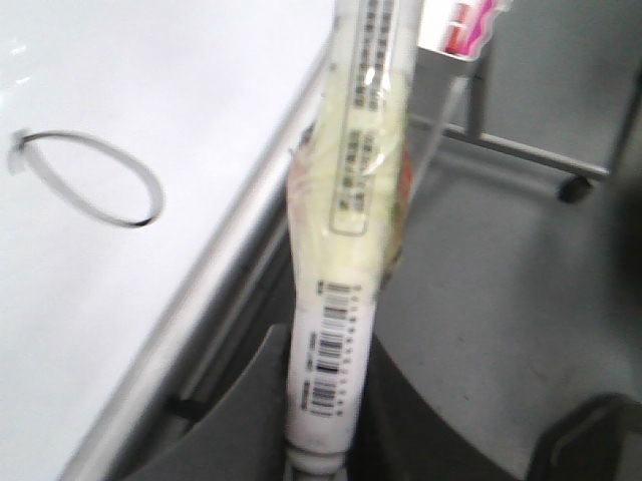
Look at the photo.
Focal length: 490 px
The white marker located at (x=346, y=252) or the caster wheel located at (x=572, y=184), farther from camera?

The caster wheel is the farther one.

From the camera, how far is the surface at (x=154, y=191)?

It's 0.264 m away.

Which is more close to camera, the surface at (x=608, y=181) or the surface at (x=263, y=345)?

The surface at (x=263, y=345) is closest.

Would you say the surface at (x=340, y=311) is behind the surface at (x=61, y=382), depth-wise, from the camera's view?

no

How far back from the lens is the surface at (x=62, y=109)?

The depth is 0.235 m.

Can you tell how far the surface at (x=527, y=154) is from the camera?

Approximately 1.192 m.

